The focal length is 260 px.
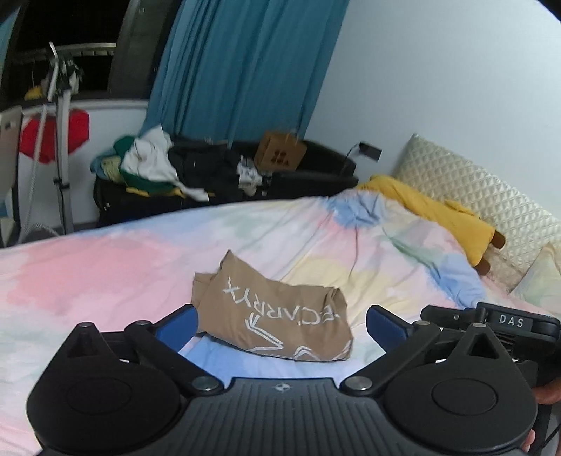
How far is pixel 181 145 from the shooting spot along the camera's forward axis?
1263 millimetres

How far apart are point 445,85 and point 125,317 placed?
187.2 cm

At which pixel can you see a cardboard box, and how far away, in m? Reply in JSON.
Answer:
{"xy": [281, 154], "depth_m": 1.860}

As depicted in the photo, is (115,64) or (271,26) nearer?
(115,64)

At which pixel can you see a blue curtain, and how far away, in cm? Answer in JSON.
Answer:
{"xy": [245, 67], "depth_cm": 153.1}

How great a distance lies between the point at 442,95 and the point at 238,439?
1.806 meters

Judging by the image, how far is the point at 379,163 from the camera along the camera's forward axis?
66.84 inches

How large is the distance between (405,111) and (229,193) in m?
1.264

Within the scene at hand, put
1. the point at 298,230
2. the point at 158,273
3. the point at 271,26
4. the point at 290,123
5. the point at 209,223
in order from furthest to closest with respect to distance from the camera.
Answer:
1. the point at 290,123
2. the point at 271,26
3. the point at 298,230
4. the point at 209,223
5. the point at 158,273

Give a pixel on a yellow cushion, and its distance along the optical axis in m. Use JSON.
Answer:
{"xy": [431, 210], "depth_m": 1.158}

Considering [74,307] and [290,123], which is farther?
[290,123]

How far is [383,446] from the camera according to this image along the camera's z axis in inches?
1.53

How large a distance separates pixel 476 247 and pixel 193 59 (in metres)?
1.913

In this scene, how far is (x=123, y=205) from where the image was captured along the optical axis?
1043 millimetres

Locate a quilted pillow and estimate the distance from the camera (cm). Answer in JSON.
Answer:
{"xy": [466, 182], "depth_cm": 112.0}

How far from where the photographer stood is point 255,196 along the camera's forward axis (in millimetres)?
1509

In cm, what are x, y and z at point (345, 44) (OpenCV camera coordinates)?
(51.0, -164.0, 167.1)

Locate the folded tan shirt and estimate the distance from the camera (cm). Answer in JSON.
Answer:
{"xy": [274, 309], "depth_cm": 48.8}

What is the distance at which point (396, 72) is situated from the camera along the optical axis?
141.6 cm

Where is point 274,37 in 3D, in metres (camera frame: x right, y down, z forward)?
(-0.069, -1.497, 1.482)

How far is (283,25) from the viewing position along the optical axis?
145.4cm

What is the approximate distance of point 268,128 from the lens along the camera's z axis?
1969mm

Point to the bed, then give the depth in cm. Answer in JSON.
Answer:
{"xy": [88, 281], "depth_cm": 41.2}
